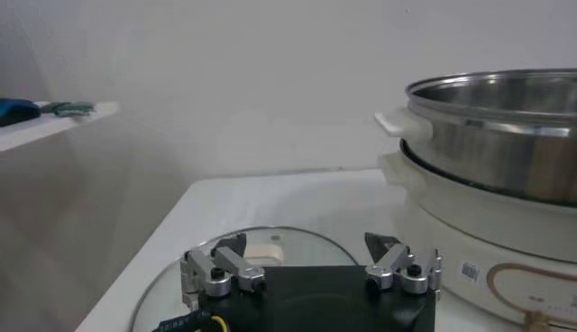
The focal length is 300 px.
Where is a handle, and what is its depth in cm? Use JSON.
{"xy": [403, 124], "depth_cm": 31.1}
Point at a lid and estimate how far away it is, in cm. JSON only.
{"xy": [315, 252], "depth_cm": 41.4}
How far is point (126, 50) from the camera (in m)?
0.619
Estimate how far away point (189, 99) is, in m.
0.654
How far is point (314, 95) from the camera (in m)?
0.637
